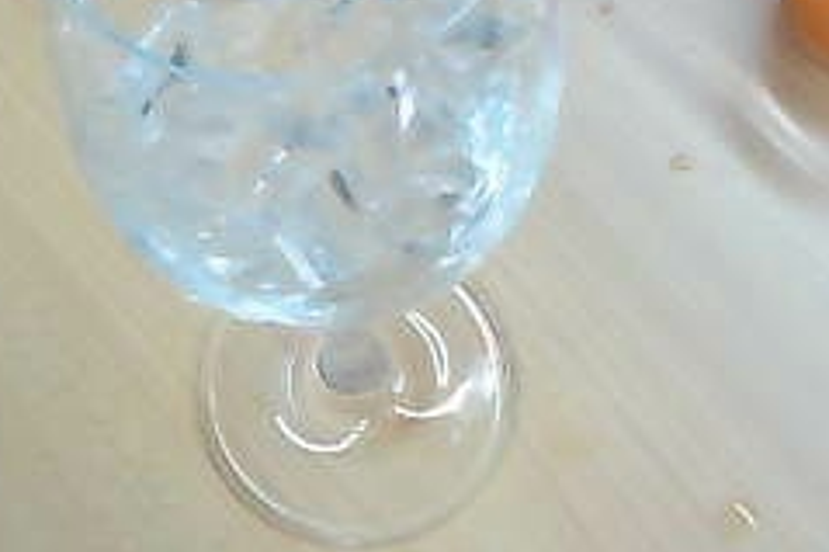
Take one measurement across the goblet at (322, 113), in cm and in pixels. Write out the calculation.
True size ≈ 7.2 cm
Edge pixels: (77, 155), (559, 74)
Size in the image = √((559 - 77)² + (155 - 74)²) = 489 px
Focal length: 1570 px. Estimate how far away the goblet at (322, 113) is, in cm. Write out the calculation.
Distance = focal length · true size / size in the image = 1570 · 7.2 / 489 = 23.1 cm
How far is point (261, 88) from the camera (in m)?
0.206
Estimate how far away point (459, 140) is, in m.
0.226
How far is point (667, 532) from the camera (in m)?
0.351
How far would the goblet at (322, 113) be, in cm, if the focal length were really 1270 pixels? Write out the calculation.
Distance = focal length · true size / size in the image = 1270 · 7.2 / 489 = 18.7 cm
